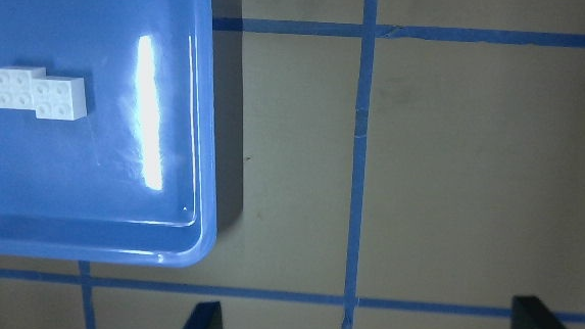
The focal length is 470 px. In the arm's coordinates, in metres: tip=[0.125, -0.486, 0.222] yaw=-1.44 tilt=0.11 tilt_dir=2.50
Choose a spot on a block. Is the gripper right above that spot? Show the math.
Block: pixel (59, 96)
Where the gripper would land: (364, 153)
Error right in the image: about -0.240 m
Error up in the image: about 0.055 m
Image right, in the arm's axes = (cos(yaw), sin(yaw)) = (cos(-1.44), sin(-1.44)) = (0.130, -0.991)
Image up, in the arm's axes = (-sin(yaw), cos(yaw)) = (0.991, 0.130)
Move = error right * image right + error up * image up = -0.240 * (0.130, -0.991) + 0.055 * (0.991, 0.130) = (0.023, 0.245) m
Target = tip + move = (0.125, -0.486) + (0.023, 0.245) = (0.148, -0.241) m
Distance to move = sqrt(0.023^2 + 0.245^2) = 0.246 m
Lined up (within 0.02 m)? 0.246 >= 0.02, so no
